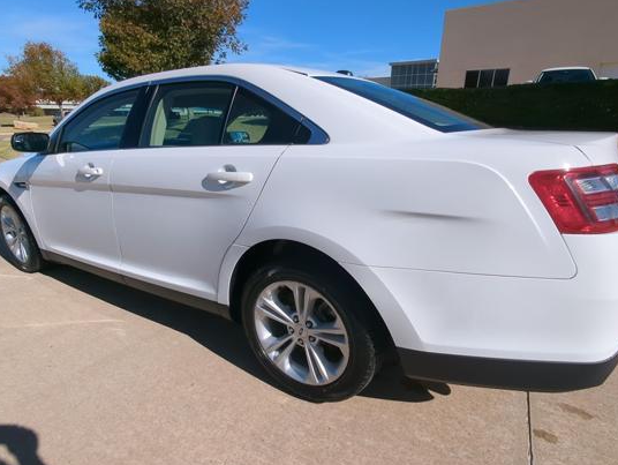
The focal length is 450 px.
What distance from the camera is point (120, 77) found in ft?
55.7

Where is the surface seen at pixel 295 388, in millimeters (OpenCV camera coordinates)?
(-68, 804, 2294)

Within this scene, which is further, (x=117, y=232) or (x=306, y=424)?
(x=117, y=232)

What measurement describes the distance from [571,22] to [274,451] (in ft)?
107

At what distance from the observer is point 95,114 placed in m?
3.31

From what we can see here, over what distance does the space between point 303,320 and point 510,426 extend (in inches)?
43.2

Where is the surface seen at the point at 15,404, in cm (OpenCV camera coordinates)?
(-151, 89, 232)

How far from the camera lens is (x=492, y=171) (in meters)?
1.59

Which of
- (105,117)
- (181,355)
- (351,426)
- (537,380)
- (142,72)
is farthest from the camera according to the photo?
(142,72)

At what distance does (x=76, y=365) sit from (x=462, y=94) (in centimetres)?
1424

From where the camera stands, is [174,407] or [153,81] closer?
[174,407]

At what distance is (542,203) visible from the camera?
1.54 metres

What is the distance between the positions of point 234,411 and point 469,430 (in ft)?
3.74

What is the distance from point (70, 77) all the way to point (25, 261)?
44663 millimetres

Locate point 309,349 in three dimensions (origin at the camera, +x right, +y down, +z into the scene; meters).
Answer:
(0.00, 0.58, 2.21)

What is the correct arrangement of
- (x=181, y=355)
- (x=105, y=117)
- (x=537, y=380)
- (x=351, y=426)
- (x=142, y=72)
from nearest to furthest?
(x=537, y=380) < (x=351, y=426) < (x=181, y=355) < (x=105, y=117) < (x=142, y=72)

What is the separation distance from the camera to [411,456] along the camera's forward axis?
6.30 ft

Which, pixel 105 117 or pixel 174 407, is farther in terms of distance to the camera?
pixel 105 117

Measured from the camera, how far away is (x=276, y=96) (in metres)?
2.24

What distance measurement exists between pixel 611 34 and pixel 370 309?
1235 inches

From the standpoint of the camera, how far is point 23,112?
153 ft

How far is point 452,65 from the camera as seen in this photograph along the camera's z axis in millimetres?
32430

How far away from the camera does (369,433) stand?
2060 millimetres
